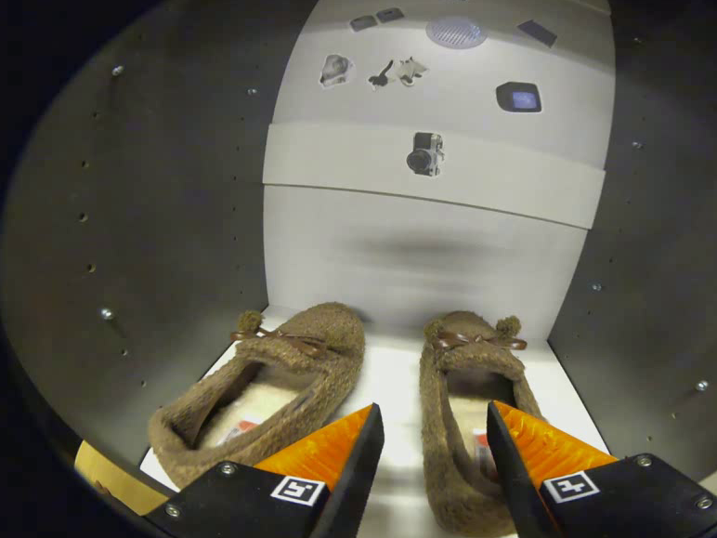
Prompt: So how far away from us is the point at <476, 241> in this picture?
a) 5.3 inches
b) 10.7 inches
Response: b)

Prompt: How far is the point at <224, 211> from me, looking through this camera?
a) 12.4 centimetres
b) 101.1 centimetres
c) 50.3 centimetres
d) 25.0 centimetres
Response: d)

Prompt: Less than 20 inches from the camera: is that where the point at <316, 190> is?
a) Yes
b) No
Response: a)

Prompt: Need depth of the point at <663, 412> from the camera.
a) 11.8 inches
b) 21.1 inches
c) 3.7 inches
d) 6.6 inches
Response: c)

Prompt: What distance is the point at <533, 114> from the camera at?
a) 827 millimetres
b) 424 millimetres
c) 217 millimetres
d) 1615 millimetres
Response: c)

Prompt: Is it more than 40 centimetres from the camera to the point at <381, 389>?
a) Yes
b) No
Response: b)

